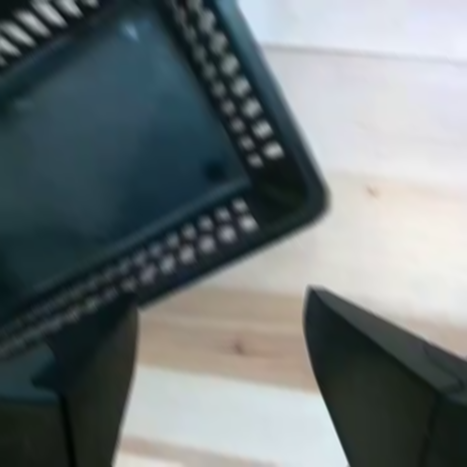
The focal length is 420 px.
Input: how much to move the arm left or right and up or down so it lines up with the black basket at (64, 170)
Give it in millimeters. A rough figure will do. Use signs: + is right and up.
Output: (-61, +20)
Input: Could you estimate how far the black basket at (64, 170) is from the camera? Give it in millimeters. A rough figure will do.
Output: 172
